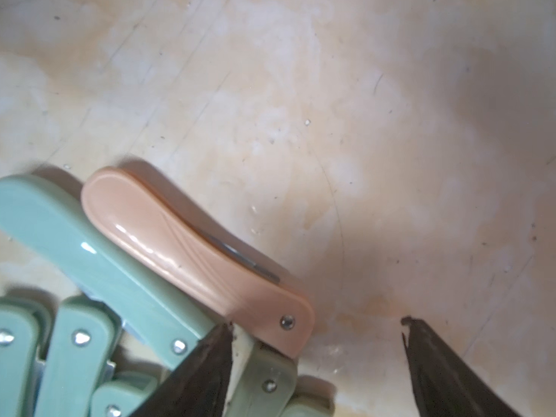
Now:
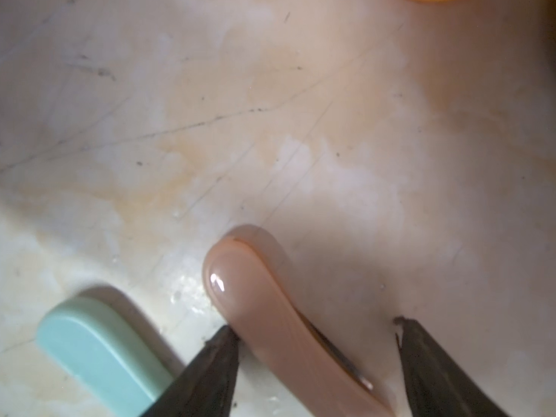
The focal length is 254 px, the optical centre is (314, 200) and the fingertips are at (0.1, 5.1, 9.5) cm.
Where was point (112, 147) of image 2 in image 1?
[29, 3]
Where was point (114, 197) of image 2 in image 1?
[36, 53]
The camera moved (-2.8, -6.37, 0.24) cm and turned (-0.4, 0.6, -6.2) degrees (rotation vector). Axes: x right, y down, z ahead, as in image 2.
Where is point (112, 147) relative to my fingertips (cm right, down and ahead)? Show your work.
In image 1: (29, 3)
Lens distortion: small
With the camera's turn undone = (29, 3) rotated by (0.4, -0.6, 6.2) degrees = (45, -33)
Disparity in y = -33 − 147 = -180 px
Pixels from centre = -33 − 200 = -233 px
Depth = (focal length × move down − pixels from centre × move ahead) / disparity = (254 × (-6.37) − (-233) × 0.24) / (-180) = (-1617.98 − (-55.92)) / (-180) = -1562.06 / (-180) = 8.7 cm
Right of the camera = (x − centre x) × depth / focal length = (112 − 314) × 8.7 / 254 = -6.9 cm
Down from the camera = (y − centre y) × depth / focal length = (147 − 200) × 8.7 / 254 = -1.8 cm
Offset = (right, down, depth) − fingertips = (-6.9, -1.8, 8.7) − (0.1, 5.1, 9.5) = (-7.0, -6.9, -0.8) cm
Between the fingers? no
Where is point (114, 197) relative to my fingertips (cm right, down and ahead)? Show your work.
In image 1: (36, 53)
Lens distortion: small
With the camera's turn undone = (36, 53) rotated by (0.4, -0.6, 6.2) degrees = (47, 19)
Disparity in y = 19 − 197 = -178 px
Pixels from centre = 19 − 200 = -181 px
Depth = (focal length × move down − pixels from centre × move ahead) / disparity = (254 × (-6.37) − (-181) × 0.24) / (-178) = (-1617.98 − (-43.44)) / (-178) = -1574.54 / (-178) = 8.8 cm
Right of the camera = (x − centre x) × depth / focal length = (114 − 314) × 8.8 / 254 = -6.9 cm
Down from the camera = (y − centre y) × depth / focal length = (197 − 200) × 8.8 / 254 = -0.1 cm
Offset = (right, down, depth) − fingertips = (-6.9, -0.1, 8.8) − (0.1, 5.1, 9.5) = (-7.0, -5.2, -0.7) cm
Between the fingers? no
